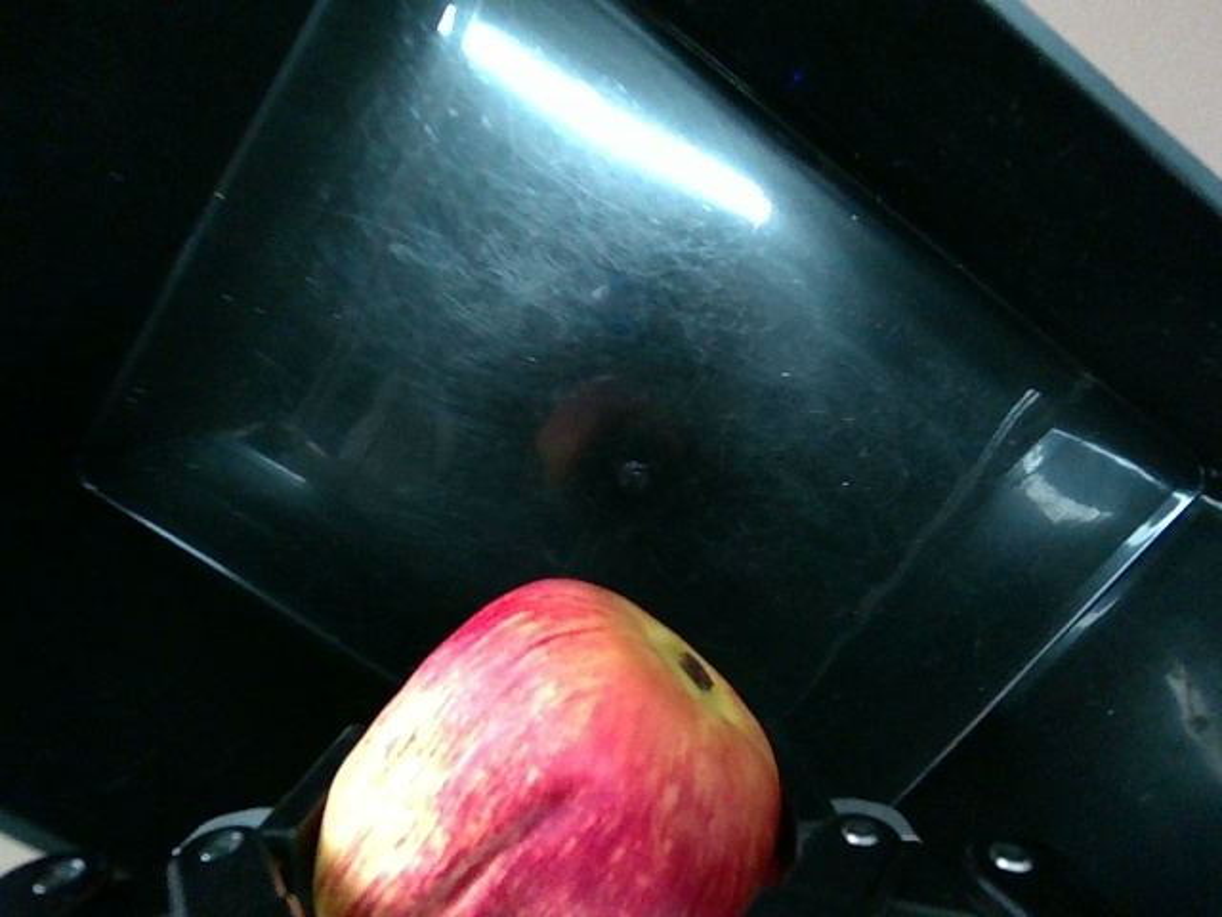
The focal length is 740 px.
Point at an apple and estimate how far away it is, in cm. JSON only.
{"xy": [562, 765], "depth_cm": 10.5}
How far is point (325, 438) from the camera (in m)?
0.235
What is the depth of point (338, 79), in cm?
20.5
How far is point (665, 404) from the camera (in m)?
0.228
